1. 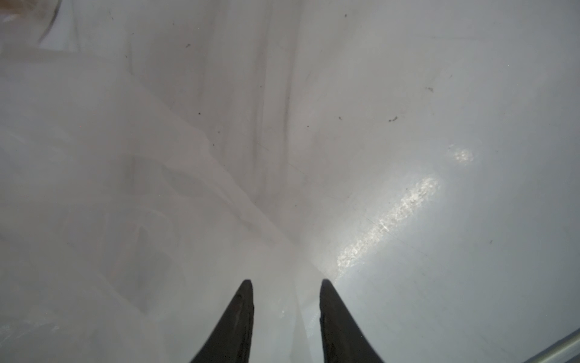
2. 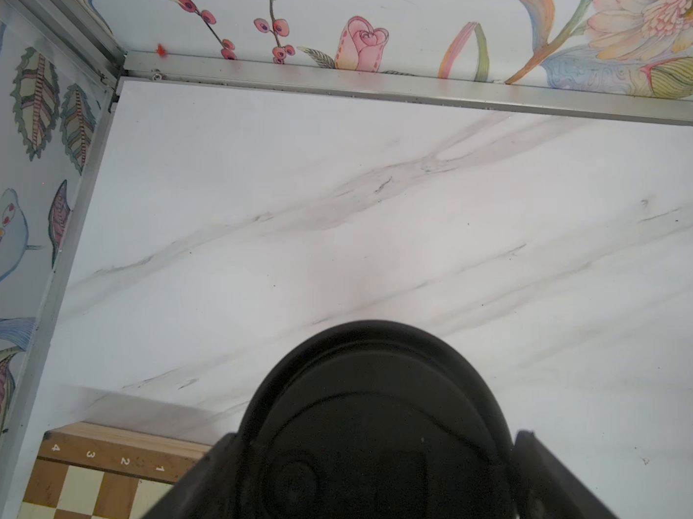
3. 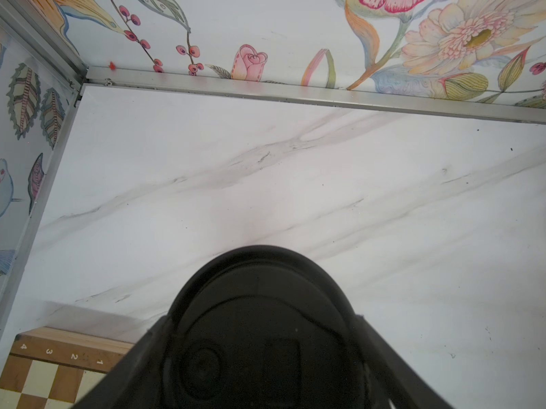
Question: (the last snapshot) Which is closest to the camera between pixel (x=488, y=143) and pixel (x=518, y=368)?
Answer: Pixel (x=518, y=368).

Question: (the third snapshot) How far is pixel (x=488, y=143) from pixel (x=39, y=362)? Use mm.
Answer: 564mm.

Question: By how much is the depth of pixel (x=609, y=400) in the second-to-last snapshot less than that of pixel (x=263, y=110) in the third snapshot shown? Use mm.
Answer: 77mm.

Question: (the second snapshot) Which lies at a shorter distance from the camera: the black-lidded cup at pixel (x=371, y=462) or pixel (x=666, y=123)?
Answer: The black-lidded cup at pixel (x=371, y=462).

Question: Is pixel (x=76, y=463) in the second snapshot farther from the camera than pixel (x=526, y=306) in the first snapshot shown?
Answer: Yes.

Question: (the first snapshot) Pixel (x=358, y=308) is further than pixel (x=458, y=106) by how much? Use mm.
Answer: 34mm.

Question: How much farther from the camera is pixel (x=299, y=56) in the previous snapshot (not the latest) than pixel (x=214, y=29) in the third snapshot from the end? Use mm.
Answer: 215mm.

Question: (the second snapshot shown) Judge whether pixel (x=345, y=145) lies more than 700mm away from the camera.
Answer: No.

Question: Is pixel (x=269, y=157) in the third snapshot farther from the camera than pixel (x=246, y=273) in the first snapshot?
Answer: Yes.

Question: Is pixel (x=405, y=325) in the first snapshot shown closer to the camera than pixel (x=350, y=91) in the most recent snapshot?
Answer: Yes.

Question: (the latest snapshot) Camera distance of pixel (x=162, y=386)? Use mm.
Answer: 80mm.

